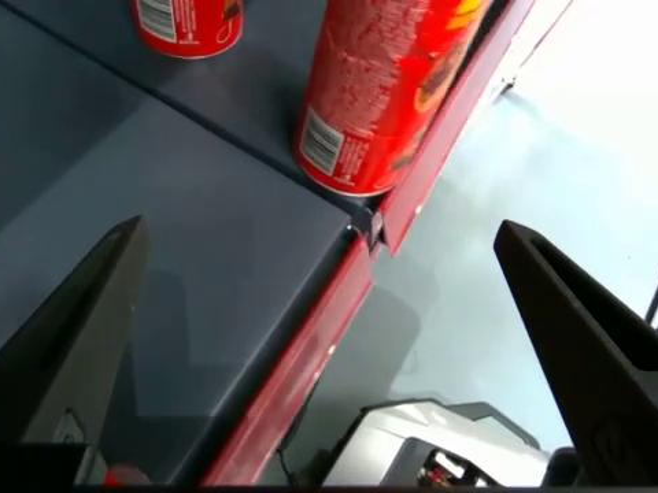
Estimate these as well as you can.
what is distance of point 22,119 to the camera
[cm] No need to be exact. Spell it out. twenty-three centimetres
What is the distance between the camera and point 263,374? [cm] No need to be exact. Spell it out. twenty centimetres
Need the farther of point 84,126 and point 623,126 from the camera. point 623,126
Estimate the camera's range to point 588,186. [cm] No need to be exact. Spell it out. one hundred sixty centimetres
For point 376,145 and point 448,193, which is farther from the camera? point 448,193
